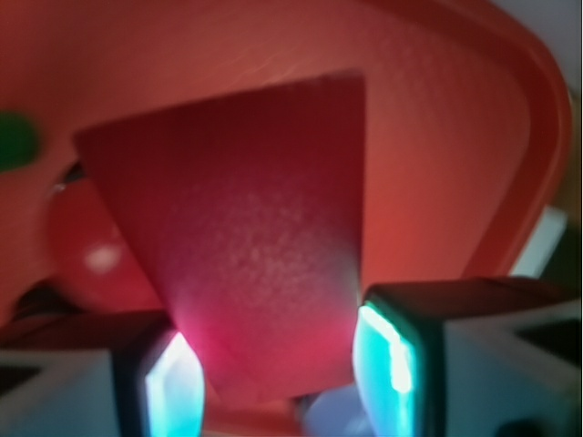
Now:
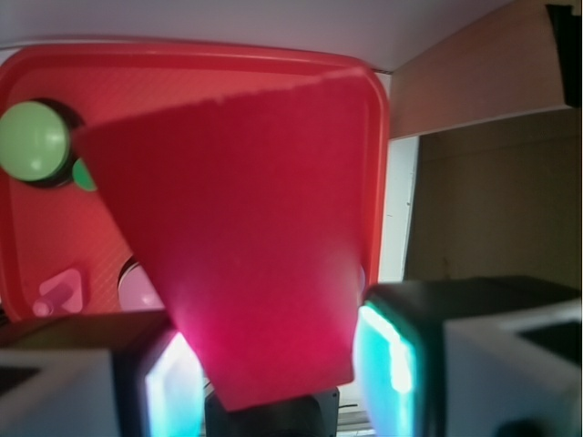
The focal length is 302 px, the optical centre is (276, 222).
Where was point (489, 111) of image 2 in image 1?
out of view
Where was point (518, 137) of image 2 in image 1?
out of view
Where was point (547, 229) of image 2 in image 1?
out of view
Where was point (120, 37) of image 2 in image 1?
out of view
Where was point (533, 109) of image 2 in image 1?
out of view
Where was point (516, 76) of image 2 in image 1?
out of view
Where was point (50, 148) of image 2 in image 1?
out of view
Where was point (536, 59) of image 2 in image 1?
out of view
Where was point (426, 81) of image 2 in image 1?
out of view
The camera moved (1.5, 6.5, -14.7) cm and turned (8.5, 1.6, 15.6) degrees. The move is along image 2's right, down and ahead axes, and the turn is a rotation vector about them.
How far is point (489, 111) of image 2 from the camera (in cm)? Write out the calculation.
In image 1: out of view, so can't triangulate
Estimated depth ≈ 19.1 cm
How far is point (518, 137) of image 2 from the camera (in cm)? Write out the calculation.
In image 1: out of view, so can't triangulate
Estimated depth ≈ 24.4 cm
